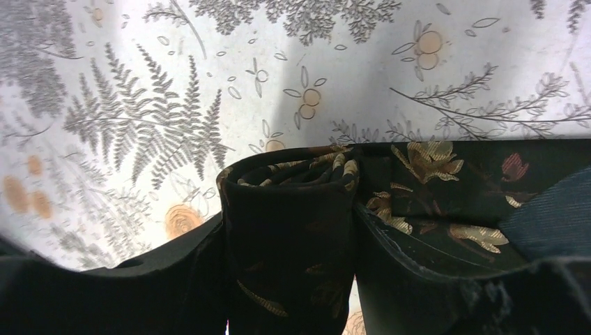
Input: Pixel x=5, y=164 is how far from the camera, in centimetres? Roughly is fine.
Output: 29 cm
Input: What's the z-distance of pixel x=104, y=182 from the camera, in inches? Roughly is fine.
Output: 9 in
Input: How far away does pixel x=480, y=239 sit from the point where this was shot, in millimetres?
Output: 135 mm
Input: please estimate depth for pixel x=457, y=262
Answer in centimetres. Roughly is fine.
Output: 8 cm
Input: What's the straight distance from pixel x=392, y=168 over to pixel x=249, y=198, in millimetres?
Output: 78 mm
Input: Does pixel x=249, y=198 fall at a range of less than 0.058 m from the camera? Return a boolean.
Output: false
